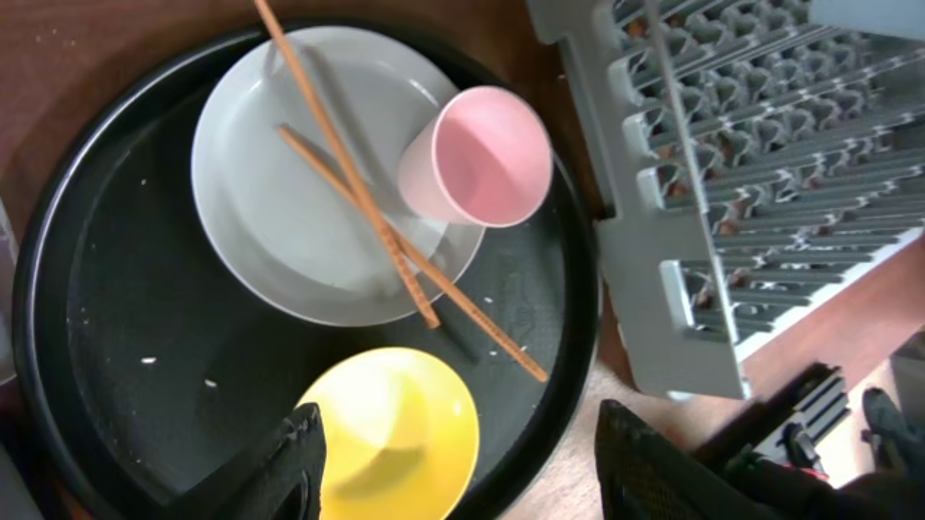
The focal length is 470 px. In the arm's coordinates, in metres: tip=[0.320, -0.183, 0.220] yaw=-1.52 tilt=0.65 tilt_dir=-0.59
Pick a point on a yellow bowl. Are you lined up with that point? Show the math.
Yellow bowl: pixel (393, 397)
Where the gripper would land if it went straight down: (314, 327)
Gap right in the image: about 0.054 m
Gap up in the image: about -0.049 m
Image right, in the arm's axes = (cos(yaw), sin(yaw)) = (cos(-1.52), sin(-1.52)) = (0.051, -0.999)
Image up, in the arm's axes = (-sin(yaw), cos(yaw)) = (0.999, 0.051)
Move = gap right * image right + gap up * image up = 0.054 * (0.051, -0.999) + (-0.049) * (0.999, 0.051) = (-0.046, -0.056) m
Target = tip + move = (0.320, -0.183) + (-0.046, -0.056) = (0.274, -0.239) m
Length of the move = sqrt((-0.046)^2 + (-0.056)^2) = 0.072 m
Lined up (within 0.02 m)? 0.072 >= 0.02, so no
